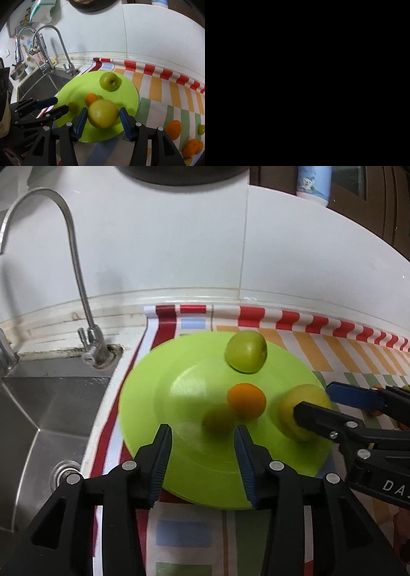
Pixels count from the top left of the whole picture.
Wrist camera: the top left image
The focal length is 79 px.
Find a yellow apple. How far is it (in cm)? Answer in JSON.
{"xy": [103, 113], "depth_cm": 10.4}
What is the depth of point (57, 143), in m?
0.12
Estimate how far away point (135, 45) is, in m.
0.22
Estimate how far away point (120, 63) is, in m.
0.27
